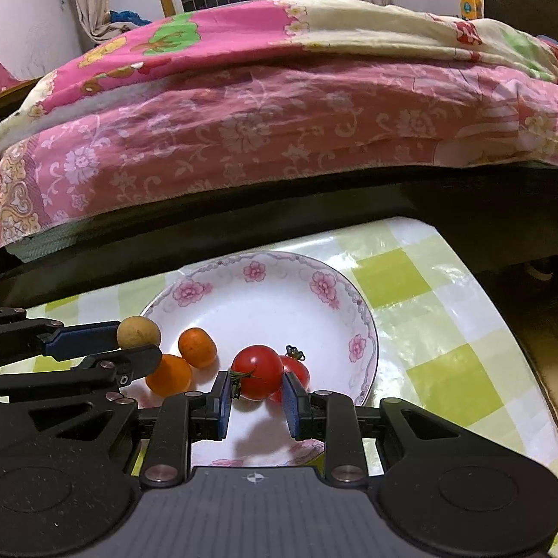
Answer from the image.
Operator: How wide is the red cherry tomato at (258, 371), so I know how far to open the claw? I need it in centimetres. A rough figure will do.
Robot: 2 centimetres
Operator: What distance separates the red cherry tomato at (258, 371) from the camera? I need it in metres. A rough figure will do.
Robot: 0.14 metres
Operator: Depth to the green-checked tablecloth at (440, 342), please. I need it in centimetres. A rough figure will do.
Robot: 20 centimetres
